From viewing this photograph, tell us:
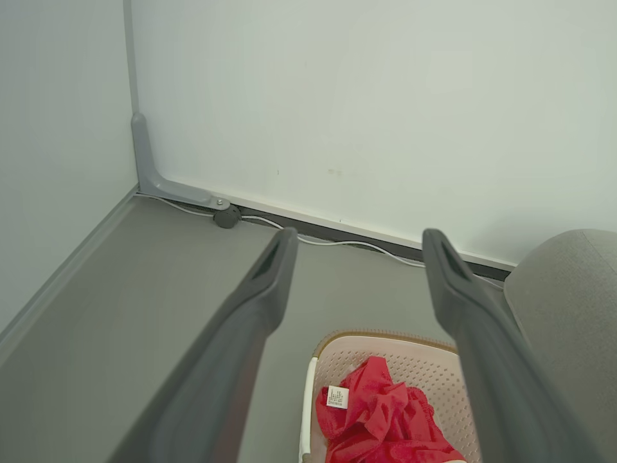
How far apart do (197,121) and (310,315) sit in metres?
0.43

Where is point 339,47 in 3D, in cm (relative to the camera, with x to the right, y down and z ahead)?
(5.1, -30.5, 50.4)

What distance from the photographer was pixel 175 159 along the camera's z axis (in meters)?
0.67

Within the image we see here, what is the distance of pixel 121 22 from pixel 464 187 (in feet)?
2.24

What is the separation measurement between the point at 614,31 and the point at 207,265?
0.83 m

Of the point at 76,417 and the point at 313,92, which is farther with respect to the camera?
the point at 313,92

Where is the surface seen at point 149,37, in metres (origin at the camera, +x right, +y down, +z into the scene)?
(-0.259, -0.316, 0.524)

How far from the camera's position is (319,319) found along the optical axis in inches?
23.88

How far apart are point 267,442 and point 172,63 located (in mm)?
614

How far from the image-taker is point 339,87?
0.55 metres

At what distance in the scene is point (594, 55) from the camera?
1.474 feet

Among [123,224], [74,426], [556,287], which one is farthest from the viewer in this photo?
[123,224]

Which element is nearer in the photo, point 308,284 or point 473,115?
point 473,115

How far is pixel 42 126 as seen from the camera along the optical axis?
15.82 inches

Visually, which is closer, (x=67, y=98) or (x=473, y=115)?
(x=67, y=98)

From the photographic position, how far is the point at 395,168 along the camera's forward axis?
2.102 ft

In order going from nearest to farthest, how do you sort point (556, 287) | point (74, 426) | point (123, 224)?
point (74, 426)
point (556, 287)
point (123, 224)

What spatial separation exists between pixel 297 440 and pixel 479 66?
659 mm

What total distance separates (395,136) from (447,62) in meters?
0.15

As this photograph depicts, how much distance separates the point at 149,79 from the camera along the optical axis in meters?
0.57

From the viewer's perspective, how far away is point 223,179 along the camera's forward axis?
69.7 centimetres

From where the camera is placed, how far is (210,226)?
2.355 ft

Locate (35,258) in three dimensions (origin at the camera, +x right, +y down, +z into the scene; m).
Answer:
(-0.359, 0.036, 0.445)
